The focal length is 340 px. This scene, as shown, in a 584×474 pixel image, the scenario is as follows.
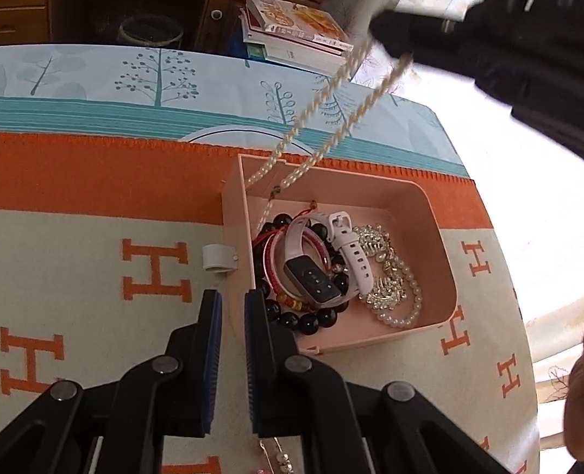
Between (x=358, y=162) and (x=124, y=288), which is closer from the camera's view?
(x=124, y=288)

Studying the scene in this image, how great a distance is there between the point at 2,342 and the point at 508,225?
2.143ft

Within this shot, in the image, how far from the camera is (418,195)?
0.323 meters

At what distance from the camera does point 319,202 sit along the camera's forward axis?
32.0cm

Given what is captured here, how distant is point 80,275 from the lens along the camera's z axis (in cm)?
20.3

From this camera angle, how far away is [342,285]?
0.272 metres

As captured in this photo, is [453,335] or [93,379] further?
[453,335]

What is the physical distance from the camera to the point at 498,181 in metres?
0.494

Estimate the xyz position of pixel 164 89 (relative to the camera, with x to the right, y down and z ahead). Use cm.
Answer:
(-13.3, -15.9, 31.4)

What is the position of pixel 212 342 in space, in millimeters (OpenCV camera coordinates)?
(-21, 30, 89)

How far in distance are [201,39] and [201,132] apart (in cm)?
91.6

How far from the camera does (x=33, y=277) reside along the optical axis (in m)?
0.185

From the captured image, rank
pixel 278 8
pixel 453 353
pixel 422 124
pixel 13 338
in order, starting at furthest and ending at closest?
pixel 278 8
pixel 422 124
pixel 453 353
pixel 13 338

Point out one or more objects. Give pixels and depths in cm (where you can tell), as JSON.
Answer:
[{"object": "white strap", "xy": [354, 254], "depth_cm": 22.4}, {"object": "small white ring", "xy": [218, 258]}, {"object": "smart band", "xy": [313, 283]}, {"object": "black bead bracelet", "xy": [310, 321]}, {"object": "H-patterned cloth", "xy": [55, 279], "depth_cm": 19.3}, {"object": "pink open box", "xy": [438, 250], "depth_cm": 30.1}]

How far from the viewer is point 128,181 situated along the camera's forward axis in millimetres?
251

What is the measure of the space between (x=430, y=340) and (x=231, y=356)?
0.201 m

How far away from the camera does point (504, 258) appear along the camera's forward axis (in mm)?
430

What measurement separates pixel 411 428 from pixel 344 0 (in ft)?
3.828
